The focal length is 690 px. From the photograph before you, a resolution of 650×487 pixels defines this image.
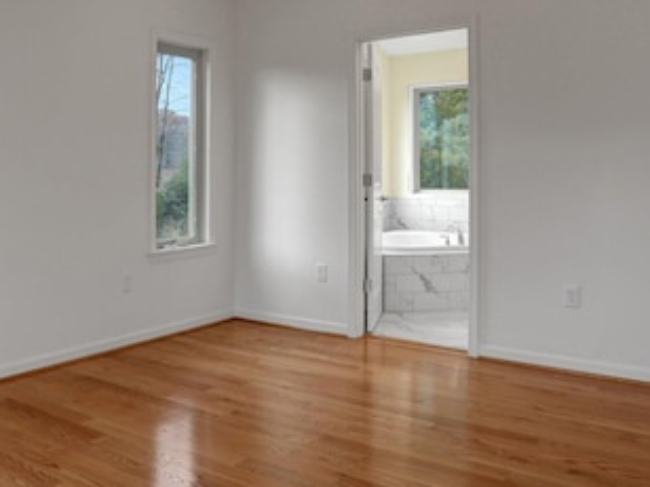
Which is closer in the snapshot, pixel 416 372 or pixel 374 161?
pixel 416 372

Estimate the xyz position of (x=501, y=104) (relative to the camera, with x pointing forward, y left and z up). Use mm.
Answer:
(4338, -1030, 849)

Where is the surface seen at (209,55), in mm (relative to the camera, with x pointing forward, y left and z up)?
(4993, 861, 1406)

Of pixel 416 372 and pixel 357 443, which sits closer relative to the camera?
pixel 357 443

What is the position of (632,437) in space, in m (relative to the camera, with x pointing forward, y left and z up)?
(3.34, -1.28, -0.81)

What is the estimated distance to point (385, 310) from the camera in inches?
233

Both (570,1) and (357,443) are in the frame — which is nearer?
(357,443)

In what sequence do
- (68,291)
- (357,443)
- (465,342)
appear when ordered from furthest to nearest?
(465,342), (68,291), (357,443)

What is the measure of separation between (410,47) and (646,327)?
414 centimetres

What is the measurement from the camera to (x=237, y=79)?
5.24m

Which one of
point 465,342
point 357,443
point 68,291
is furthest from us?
point 465,342

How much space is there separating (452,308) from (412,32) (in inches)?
97.3

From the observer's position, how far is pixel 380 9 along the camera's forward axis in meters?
4.64

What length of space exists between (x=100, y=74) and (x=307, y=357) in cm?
219

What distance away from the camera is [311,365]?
4.24 m

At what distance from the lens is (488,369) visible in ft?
14.1

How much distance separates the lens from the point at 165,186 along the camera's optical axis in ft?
15.7

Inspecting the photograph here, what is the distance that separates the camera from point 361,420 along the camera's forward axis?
338cm

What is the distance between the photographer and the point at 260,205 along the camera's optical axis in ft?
17.2

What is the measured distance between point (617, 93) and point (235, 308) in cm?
299

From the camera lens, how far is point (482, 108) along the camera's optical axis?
4.37 m

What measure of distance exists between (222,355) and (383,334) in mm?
1270

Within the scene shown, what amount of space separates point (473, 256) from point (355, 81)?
4.64 feet
